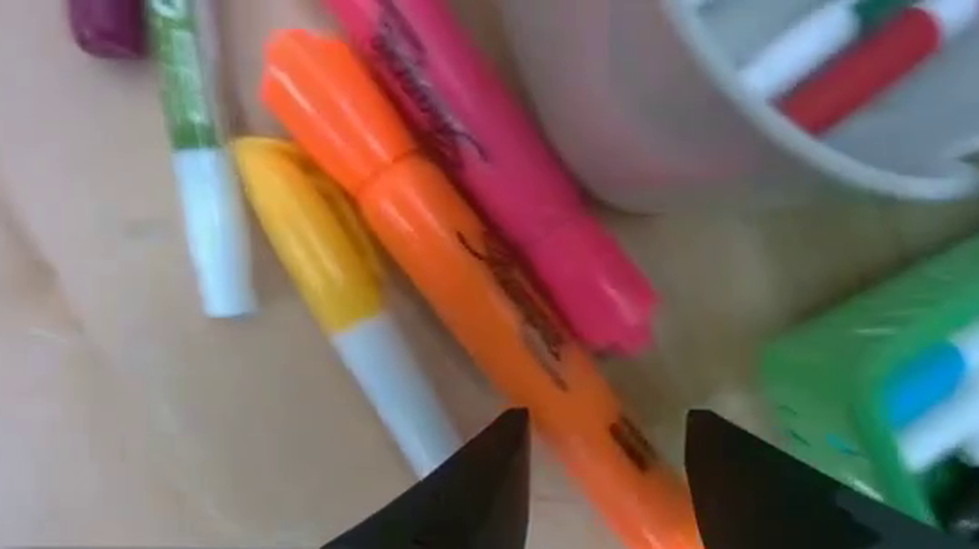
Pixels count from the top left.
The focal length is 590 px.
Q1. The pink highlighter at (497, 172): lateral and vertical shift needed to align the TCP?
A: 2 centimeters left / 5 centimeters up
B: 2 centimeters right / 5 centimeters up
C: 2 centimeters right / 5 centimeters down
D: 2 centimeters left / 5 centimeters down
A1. A

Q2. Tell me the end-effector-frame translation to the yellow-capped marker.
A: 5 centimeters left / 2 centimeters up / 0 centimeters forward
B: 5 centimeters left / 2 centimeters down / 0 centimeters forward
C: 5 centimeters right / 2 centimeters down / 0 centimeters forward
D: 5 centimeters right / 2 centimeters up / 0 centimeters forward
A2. A

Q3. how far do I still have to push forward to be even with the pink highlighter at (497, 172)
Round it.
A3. 1 centimeter

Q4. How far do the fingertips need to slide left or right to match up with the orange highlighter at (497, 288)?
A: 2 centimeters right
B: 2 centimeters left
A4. B

